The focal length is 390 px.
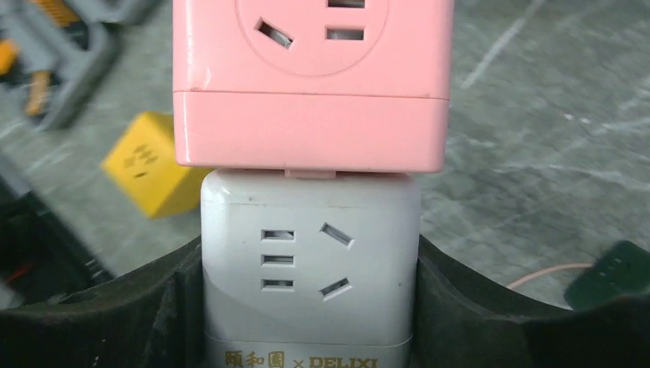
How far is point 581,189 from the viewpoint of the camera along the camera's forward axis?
267 millimetres

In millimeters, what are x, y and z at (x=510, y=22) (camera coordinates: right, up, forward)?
(132, 115, 271)

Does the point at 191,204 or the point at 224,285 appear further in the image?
the point at 191,204

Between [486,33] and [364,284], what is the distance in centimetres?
25.1

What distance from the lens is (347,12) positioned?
0.08m

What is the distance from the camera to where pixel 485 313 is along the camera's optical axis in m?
0.06

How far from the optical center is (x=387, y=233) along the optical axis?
91 millimetres

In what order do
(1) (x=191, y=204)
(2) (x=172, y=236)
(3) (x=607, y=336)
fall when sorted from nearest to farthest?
(3) (x=607, y=336) → (1) (x=191, y=204) → (2) (x=172, y=236)

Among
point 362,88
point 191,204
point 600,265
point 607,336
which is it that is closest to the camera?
point 607,336

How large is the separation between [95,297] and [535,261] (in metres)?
0.28

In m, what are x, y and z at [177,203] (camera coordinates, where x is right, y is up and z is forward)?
(-0.117, -0.015, 0.309)

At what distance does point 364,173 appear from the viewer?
0.09m

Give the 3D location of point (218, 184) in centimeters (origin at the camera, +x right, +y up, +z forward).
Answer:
(-2.5, 0.0, 9.1)

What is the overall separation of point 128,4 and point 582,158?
14.78 inches

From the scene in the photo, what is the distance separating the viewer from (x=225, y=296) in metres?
0.10

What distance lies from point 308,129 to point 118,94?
13.60 inches

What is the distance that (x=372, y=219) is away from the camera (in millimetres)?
90

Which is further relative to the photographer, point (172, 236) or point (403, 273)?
point (172, 236)

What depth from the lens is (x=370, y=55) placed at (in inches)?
3.06

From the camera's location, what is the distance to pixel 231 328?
9.5 centimetres

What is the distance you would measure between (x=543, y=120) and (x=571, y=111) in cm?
1.9

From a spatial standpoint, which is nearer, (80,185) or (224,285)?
(224,285)

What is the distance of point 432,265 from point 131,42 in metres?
0.36
